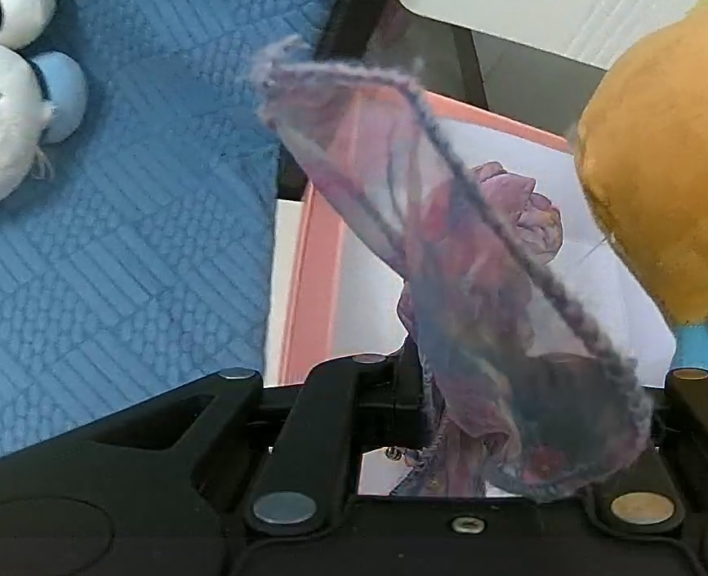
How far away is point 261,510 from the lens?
6.4 centimetres

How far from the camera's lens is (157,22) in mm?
336

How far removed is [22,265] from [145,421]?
0.323 m

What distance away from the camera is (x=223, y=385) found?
0.316 feet

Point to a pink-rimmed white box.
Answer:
(305, 273)

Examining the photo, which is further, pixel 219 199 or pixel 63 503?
pixel 219 199

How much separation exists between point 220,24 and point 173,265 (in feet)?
0.578

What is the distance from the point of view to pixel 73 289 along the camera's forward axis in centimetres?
33.5

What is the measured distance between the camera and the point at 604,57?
317 millimetres

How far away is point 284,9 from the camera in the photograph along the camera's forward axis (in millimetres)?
316

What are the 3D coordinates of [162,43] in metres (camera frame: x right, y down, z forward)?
(-0.156, -0.178, 0.351)

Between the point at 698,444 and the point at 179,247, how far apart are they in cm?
35.7

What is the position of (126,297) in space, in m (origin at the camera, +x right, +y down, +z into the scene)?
(-0.163, 0.012, 0.346)

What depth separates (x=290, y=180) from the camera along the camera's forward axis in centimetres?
40.1

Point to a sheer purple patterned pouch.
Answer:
[460, 264]

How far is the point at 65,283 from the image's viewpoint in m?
0.335

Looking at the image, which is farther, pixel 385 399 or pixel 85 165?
pixel 85 165

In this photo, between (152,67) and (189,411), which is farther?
(152,67)

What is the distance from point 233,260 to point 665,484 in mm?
351
